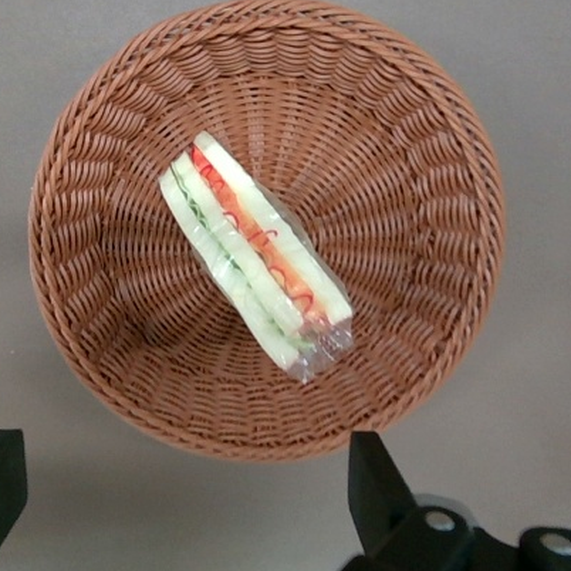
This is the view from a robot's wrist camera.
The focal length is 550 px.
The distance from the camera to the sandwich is 11.6 inches.
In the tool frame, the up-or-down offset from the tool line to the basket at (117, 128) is 4.1 inches up.
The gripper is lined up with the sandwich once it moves 1.0 inches right and 1.5 inches up.
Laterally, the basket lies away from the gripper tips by 2.3 inches left.
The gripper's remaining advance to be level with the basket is 7.7 inches.
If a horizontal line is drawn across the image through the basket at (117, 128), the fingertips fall below it.
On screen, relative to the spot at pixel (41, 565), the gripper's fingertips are higher.
